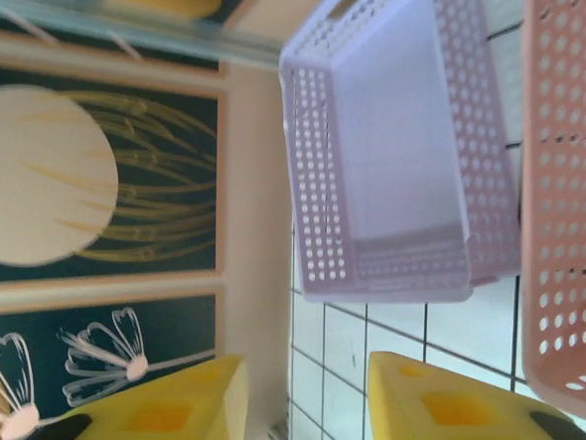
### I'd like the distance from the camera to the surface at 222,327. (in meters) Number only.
0.723

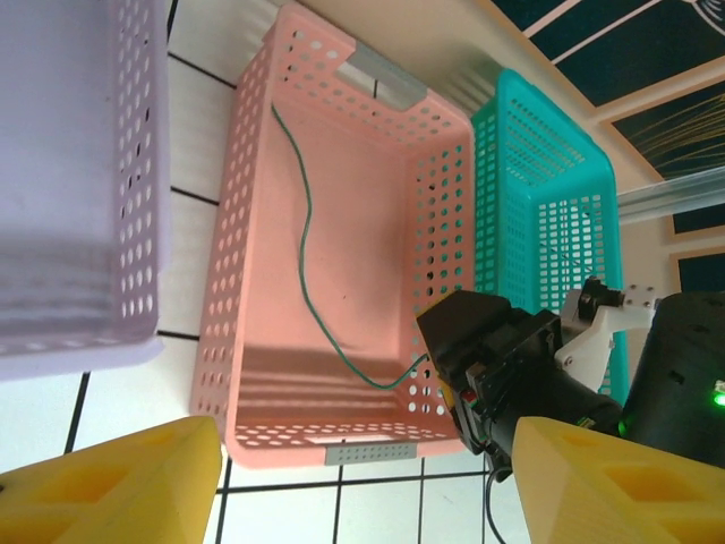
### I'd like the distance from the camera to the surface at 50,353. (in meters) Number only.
0.188

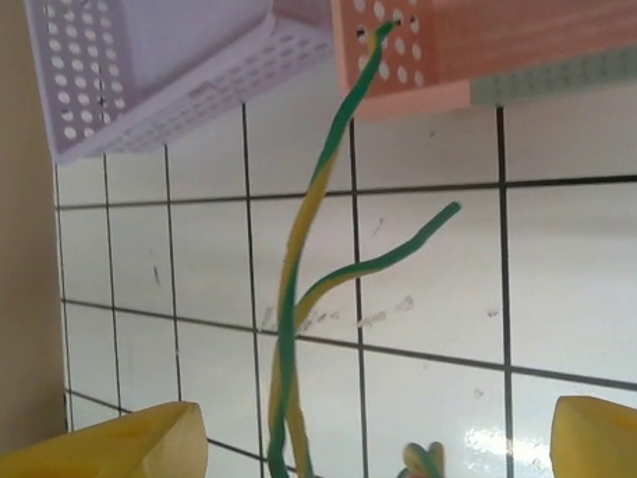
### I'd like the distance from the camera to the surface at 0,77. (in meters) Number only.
0.645

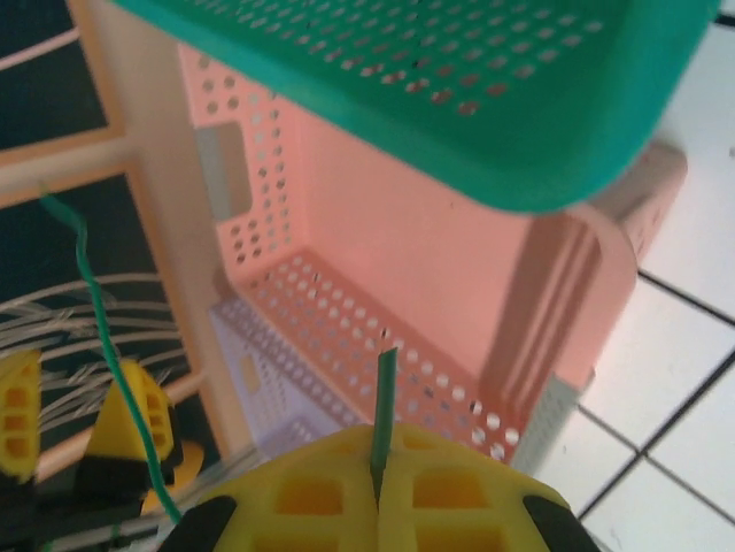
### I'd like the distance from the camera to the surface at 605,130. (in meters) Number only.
0.092

